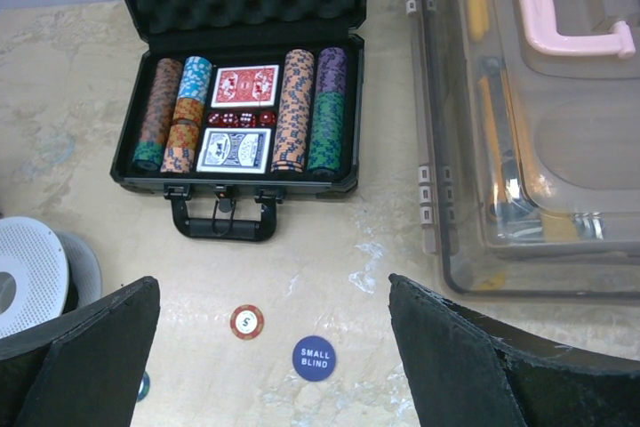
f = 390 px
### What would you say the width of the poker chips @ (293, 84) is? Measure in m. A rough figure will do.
My estimate is 0.04 meters.

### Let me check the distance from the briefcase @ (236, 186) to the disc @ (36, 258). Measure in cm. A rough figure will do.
About 26 centimeters, straight-line.

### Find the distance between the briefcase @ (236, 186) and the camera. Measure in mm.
Roughly 468 millimeters from the viewpoint.

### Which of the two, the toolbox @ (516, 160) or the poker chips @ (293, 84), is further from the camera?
the poker chips

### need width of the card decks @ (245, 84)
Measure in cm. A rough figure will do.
Around 9 centimeters, I'd say.

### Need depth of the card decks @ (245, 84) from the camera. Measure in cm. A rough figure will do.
The card decks @ (245, 84) sits about 54 centimeters away.

